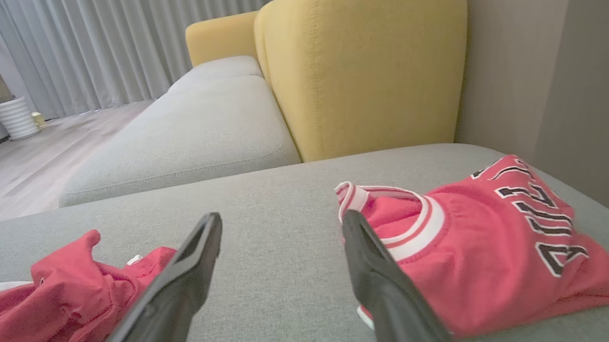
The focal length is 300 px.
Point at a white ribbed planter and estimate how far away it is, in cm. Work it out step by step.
Pixel: (11, 111)
Endpoints: (2, 124), (29, 112)
Size in pixels = √((29 − 2)² + (124 − 112)²) = 30 px
Actual size ≈ 27.7 cm
Depth = focal length × actual size / size in pixels = 300 × 27.7 / 30 = 277.0 cm
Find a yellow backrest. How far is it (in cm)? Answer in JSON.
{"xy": [360, 31], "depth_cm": 50.0}
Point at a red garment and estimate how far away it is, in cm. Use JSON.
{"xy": [24, 338], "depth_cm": 18.4}
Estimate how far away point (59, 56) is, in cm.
331.4
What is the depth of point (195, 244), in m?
0.095
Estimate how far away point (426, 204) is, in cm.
25.6
